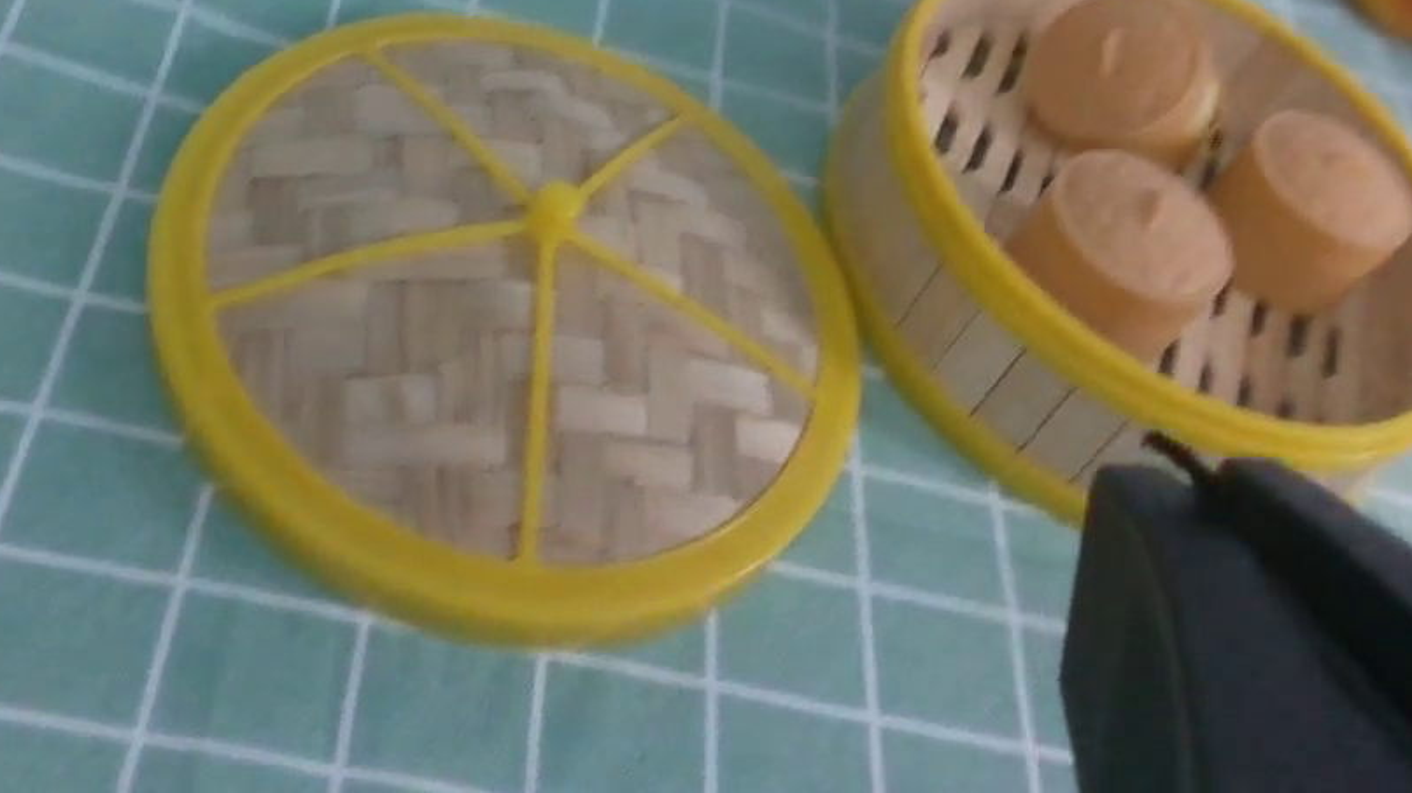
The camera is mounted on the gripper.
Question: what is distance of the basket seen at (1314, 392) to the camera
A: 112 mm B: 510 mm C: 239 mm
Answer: B

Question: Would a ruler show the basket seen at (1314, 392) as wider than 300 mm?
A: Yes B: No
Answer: B

